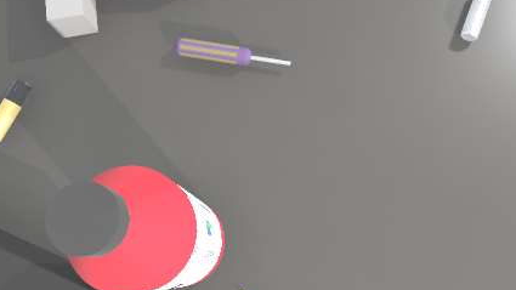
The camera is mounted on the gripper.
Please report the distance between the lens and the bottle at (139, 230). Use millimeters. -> The bottle at (139, 230) sits about 220 mm away.
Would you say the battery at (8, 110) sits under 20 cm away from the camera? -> No.
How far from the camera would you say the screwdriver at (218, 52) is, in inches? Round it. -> Estimated at 15 in.
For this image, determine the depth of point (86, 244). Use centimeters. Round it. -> Estimated at 20 cm.
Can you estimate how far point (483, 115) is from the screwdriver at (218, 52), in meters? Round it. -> Around 0.21 m, point to point.
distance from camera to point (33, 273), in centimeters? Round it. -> About 31 cm.
